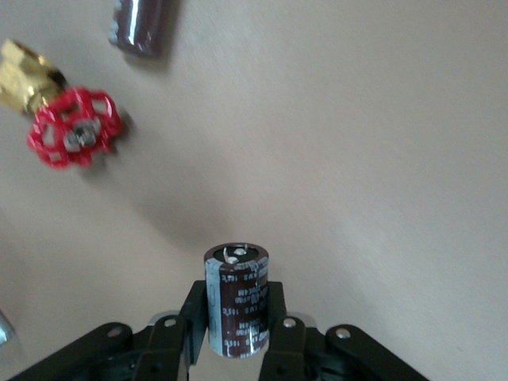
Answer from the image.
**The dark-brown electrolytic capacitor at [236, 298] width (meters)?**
The dark-brown electrolytic capacitor at [236, 298]: about 0.027 m.

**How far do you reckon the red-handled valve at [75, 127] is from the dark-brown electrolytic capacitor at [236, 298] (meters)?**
Looks like 0.122 m.

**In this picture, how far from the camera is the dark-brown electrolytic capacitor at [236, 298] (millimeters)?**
The camera is 133 mm from the dark-brown electrolytic capacitor at [236, 298].

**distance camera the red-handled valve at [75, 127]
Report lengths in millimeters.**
I'd say 162 mm.

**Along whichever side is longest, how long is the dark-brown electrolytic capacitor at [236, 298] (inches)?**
2.0 in or so.

